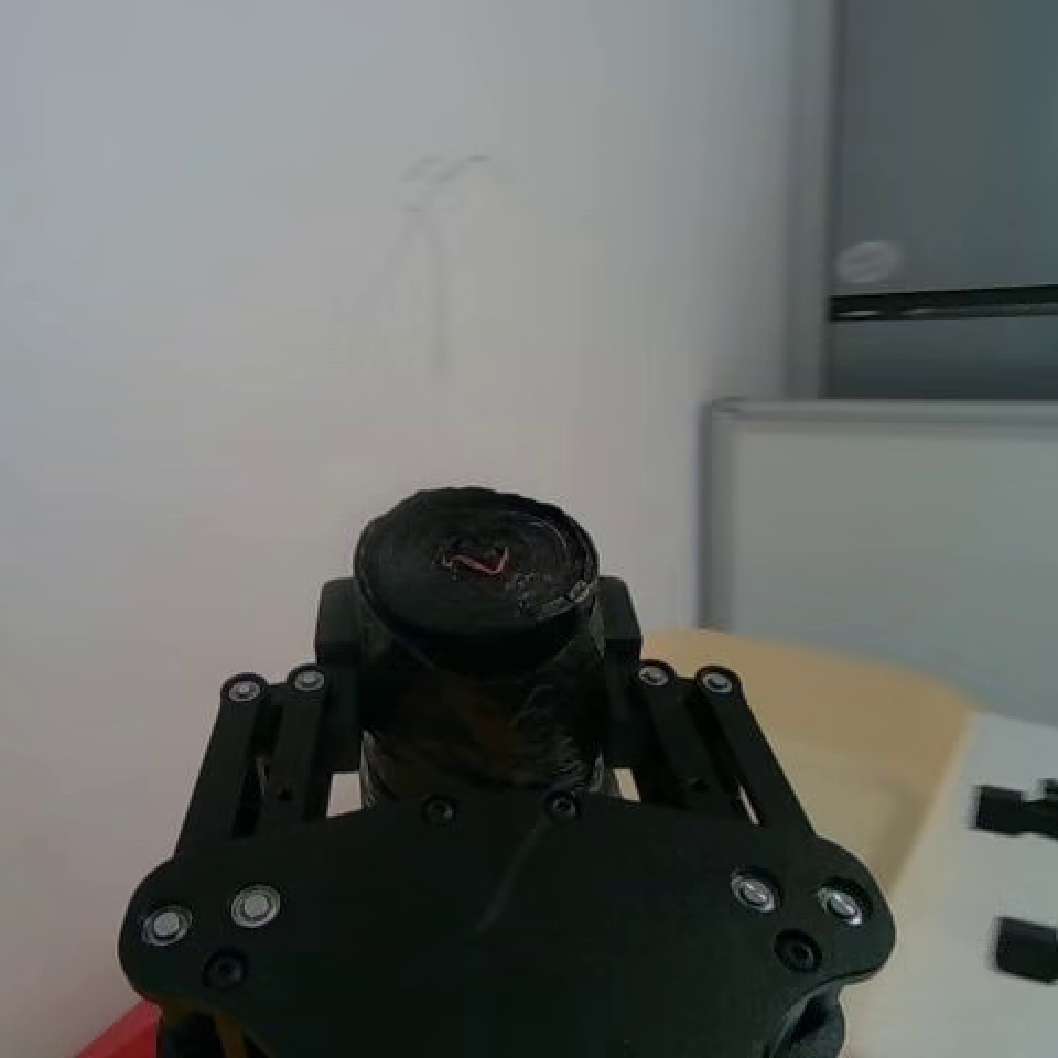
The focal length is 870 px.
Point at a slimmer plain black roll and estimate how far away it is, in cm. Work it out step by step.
Pixel: (477, 578)
Endpoints: (367, 648), (601, 635)
Size in pixels = sqrt((601 - 367)^2 + (648 - 635)^2) = 234 px
True size: about 4.1 cm
Depth = focal length * true size / size in pixels = 870 * 4.1 / 234 = 15.2 cm
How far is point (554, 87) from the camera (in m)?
0.59
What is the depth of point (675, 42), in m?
0.71
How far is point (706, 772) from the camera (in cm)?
14.1
